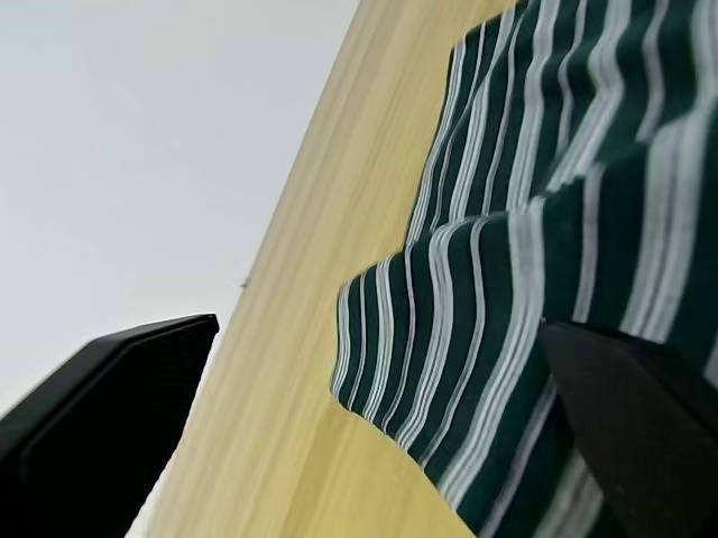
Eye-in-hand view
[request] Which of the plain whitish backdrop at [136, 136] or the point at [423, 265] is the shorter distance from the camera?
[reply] The point at [423, 265].
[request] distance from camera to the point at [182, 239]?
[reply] About 569 mm.
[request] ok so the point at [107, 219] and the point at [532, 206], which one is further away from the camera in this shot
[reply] The point at [107, 219].
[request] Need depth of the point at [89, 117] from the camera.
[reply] About 495 mm.
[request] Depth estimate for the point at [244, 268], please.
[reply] About 619 mm.
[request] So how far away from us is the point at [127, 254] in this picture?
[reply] About 542 mm.
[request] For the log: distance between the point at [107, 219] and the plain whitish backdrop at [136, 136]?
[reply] About 135 mm.
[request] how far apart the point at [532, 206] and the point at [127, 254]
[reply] About 612 mm.
